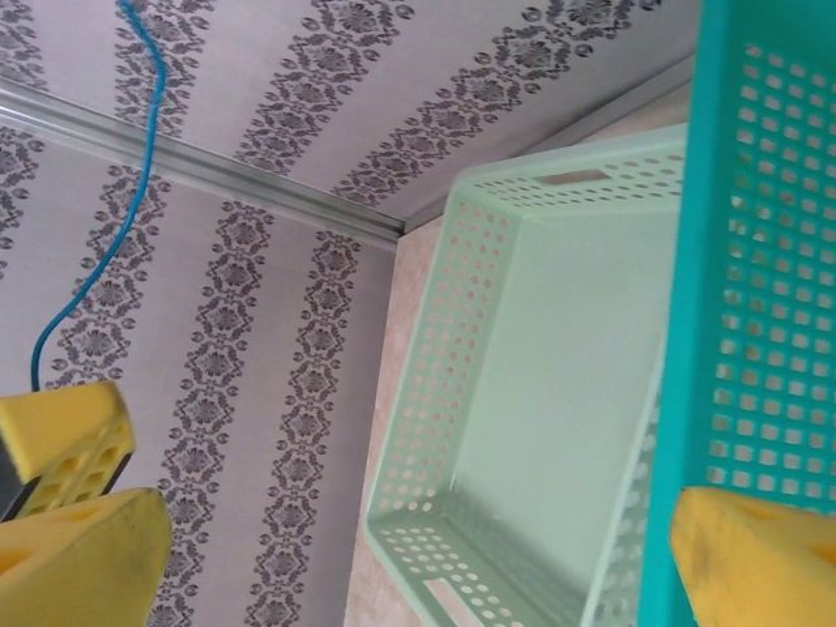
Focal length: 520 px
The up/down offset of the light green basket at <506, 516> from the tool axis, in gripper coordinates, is 10.2 inches down.
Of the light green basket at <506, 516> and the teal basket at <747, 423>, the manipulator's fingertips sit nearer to the teal basket.
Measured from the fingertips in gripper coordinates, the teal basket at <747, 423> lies 5.5 inches right, 2.4 inches down and 4.1 inches forward.
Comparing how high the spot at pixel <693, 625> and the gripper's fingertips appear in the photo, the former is lower.
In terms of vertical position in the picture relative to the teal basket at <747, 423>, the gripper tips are further down.
